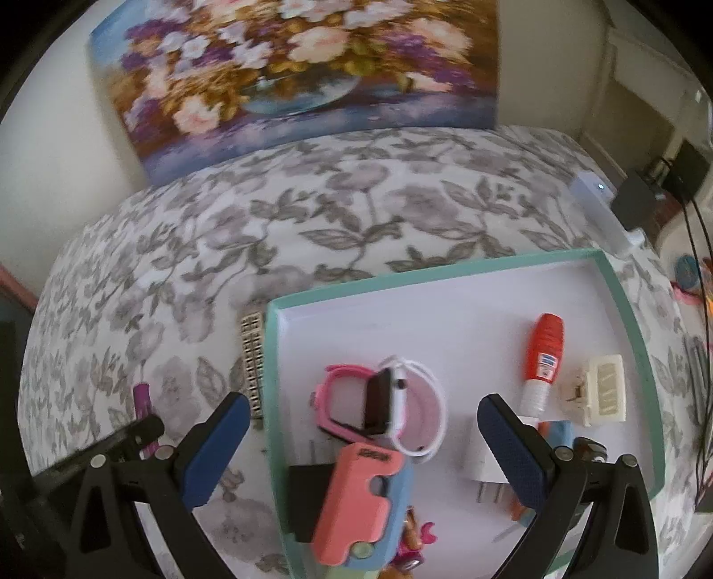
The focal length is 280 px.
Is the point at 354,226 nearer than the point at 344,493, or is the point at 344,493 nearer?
the point at 344,493

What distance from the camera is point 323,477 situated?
0.135 m

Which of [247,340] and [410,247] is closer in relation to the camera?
[247,340]

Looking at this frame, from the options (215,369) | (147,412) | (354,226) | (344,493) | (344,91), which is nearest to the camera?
(344,493)

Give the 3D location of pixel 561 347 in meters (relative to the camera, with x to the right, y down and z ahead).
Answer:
(0.143, 0.024, 0.157)

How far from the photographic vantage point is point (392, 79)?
263 millimetres

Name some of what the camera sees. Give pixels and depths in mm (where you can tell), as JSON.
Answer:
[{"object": "tray", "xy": [627, 313]}, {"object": "lit indicator", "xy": [601, 186]}, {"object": "white-strapped watch", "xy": [401, 401], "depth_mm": 134}, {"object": "pink-strapped watch", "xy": [332, 392], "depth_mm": 182}, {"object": "cream rectangular block", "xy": [603, 390]}, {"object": "flower painting", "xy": [293, 67]}]

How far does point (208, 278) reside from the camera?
24.4 cm

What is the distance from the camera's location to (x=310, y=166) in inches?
11.83

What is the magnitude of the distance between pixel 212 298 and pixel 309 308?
0.358 feet

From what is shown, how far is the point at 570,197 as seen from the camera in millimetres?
242

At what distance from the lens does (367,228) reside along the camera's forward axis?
0.244 metres

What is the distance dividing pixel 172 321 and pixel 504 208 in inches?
14.09

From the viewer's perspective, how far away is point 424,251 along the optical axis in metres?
0.227

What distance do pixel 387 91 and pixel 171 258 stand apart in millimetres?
352

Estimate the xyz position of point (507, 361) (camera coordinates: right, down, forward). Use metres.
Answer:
(0.105, 0.035, 0.176)

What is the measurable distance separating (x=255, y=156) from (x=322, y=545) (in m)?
0.443

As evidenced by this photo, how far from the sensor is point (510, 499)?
134 millimetres
